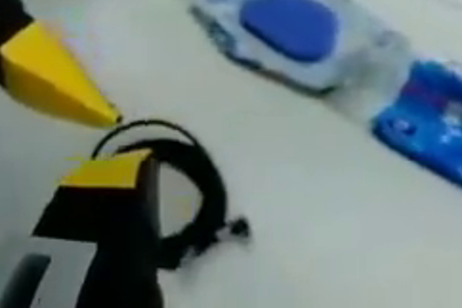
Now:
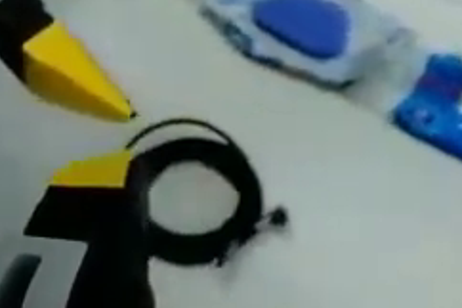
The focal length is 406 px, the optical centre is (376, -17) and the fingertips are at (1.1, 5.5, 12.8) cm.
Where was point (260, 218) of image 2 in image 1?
[222, 226]
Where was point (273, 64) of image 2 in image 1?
[254, 66]
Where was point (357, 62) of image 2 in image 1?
[342, 66]
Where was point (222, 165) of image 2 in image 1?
[189, 167]
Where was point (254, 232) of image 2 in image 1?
[215, 240]
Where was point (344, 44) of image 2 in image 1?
[331, 47]
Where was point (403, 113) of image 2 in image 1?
[383, 123]
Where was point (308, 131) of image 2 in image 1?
[283, 137]
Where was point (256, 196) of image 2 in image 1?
[221, 201]
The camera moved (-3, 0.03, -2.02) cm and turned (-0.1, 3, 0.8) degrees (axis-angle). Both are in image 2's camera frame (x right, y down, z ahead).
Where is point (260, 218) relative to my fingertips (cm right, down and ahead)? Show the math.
Match in image 1: (222, 226)
Lens distortion: too large to triangulate
Depth: about 22.4 cm
Right of the camera: about -7.5 cm
Down from the camera: about 15.2 cm
Offset = (right, down, depth) - fingertips = (-7.5, 15.2, 22.4) - (1.1, 5.5, 12.8) = (-8.6, 9.7, 9.6) cm
Between the fingers? no
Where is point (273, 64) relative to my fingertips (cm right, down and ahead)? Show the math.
Match in image 1: (254, 66)
Lens distortion: small
With the camera's turn undone = (254, 66) rotated by (0.1, -3, -0.8) degrees = (232, 69)
Parallax in x = 232 - 273 = -41 px
Pixels from centre = 232 - 376 = -144 px
Depth = (focal length * move right - pixels from centre * move ahead) / parallax = (406 * (-3) - (-144) * (-2.02)) / (-41) = (-1218 - 290.88) / (-41) = -1508.88 / (-41) = 36.8 cm
Right of the camera: about -9.7 cm
Down from the camera: about 7.5 cm
Offset = (right, down, depth) - fingertips = (-9.7, 7.5, 36.8) - (1.1, 5.5, 12.8) = (-10.8, 2.0, 24.0) cm
Between the fingers? no
